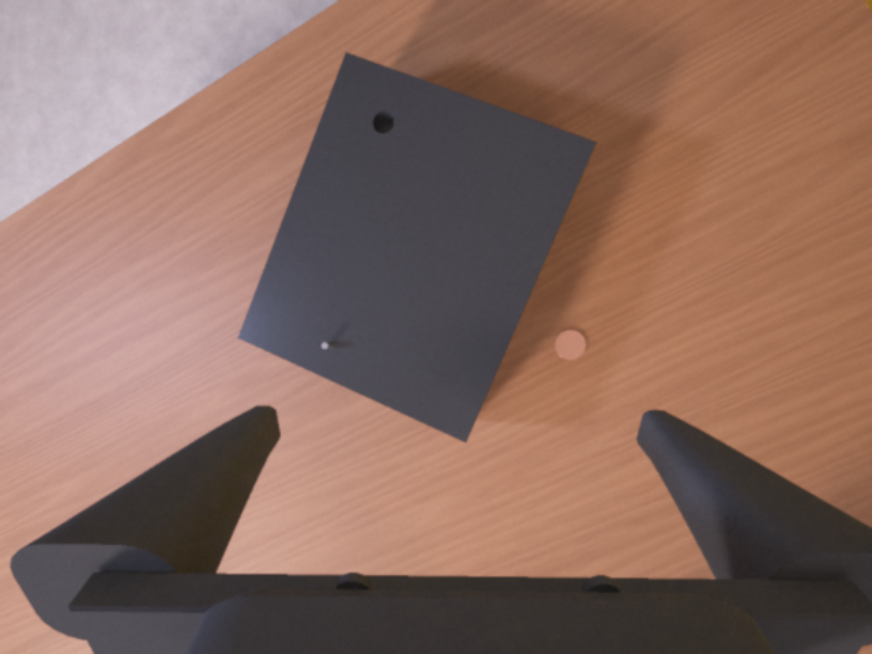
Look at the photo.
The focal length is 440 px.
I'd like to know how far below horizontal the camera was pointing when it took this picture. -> 82 degrees
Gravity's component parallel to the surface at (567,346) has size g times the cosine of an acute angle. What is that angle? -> 90 degrees
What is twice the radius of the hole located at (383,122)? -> 0.5 in
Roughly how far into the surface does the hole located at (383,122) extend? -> 0.4 in
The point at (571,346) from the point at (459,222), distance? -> 4.8 in
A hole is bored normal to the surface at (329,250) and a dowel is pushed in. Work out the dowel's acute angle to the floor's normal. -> 0 degrees
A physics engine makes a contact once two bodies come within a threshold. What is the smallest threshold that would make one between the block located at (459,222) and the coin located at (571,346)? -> 1.3 in
